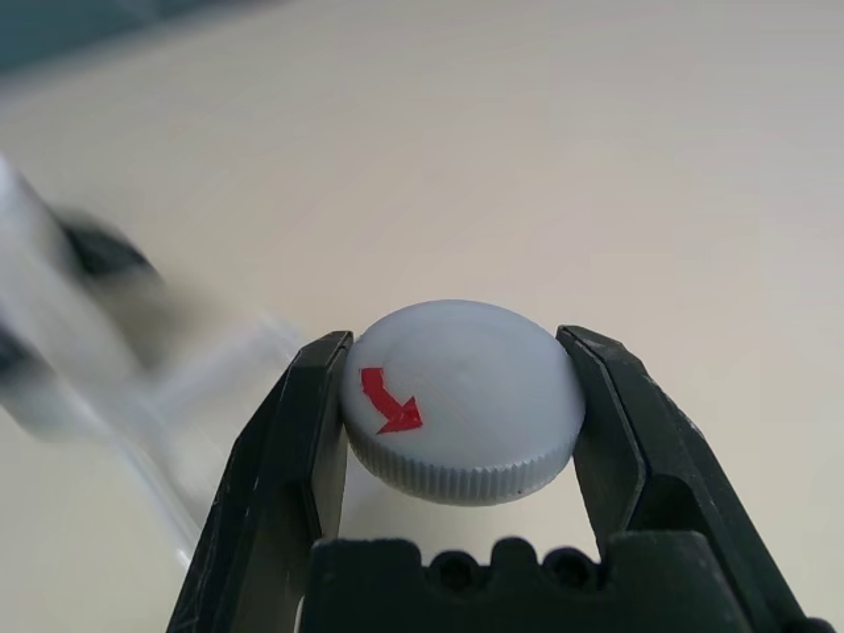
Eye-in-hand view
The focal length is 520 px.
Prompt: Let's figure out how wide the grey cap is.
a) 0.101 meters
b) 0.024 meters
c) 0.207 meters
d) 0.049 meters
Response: d)

